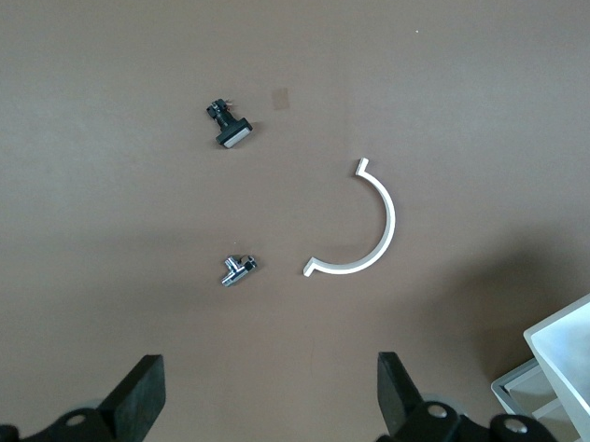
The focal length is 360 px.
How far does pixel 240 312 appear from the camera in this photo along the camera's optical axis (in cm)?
56.9

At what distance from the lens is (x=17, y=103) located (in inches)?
20.49

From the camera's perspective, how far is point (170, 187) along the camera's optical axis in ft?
1.769

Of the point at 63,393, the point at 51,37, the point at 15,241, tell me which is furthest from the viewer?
the point at 63,393

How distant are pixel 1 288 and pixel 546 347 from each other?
73.6 cm

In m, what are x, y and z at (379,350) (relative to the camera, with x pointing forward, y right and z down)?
(0.579, 0.136, 0.209)

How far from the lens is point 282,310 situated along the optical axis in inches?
22.38

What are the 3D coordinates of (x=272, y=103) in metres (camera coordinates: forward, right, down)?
(0.522, -0.033, -0.169)

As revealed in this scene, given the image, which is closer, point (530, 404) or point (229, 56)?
point (229, 56)

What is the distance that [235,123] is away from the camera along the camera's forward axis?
0.497 m

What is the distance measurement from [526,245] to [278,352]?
0.423 m

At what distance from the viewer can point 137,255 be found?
55.4cm

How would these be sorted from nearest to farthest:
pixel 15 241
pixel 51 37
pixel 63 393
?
pixel 51 37 → pixel 15 241 → pixel 63 393

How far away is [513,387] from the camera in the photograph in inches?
22.09

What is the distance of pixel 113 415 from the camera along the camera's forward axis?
0.369ft

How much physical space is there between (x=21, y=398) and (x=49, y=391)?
4.6 centimetres

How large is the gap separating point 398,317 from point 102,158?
20.18 inches

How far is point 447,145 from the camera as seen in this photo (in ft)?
1.745

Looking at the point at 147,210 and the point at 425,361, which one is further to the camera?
the point at 425,361

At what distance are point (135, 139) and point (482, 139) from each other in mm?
509

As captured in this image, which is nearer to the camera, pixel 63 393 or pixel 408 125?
pixel 408 125

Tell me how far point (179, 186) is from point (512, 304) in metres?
0.551

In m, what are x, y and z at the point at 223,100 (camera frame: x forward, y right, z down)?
(0.521, -0.103, -0.174)
